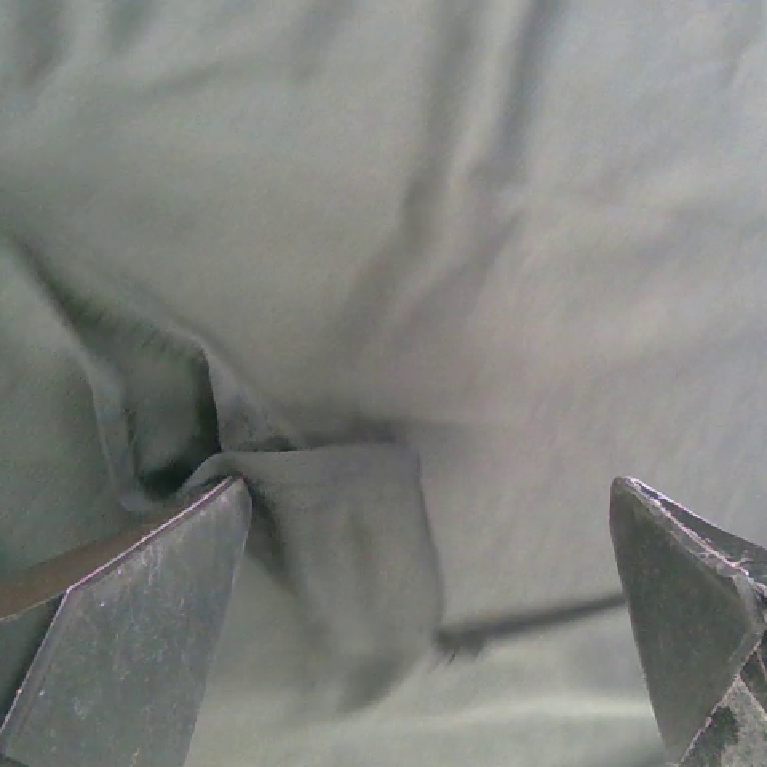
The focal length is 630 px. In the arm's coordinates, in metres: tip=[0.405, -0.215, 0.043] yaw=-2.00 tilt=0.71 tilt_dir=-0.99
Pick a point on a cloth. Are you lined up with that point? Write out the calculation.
Cloth: pixel (595, 240)
Going straight down, the gripper lands at: (386, 451)
Offset right in the image ≈ 0.066 m
Offset up in the image ≈ 0.058 m
Image right, in the arm's axes = (cos(yaw), sin(yaw)) = (cos(-2.00), sin(-2.00)) = (-0.416, -0.909)
Image up, in the arm's axes = (-sin(yaw), cos(yaw)) = (0.909, -0.416)
Move = offset right × image right + offset up × image up = 0.066 × (-0.416, -0.909) + 0.058 × (0.909, -0.416) = (0.025, -0.084) m
Target = tip + move = (0.405, -0.215) + (0.025, -0.084) = (0.430, -0.299) m
Length of the move = √(0.025² + (-0.084)²) = 0.088 m
Lined up (within 0.02 m)? 0.088 ≥ 0.02, so no
